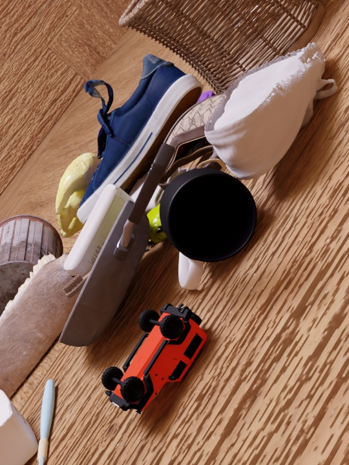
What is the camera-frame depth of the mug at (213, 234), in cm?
58.5
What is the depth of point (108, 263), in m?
0.770
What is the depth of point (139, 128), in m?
0.836
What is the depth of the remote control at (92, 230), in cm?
79.7
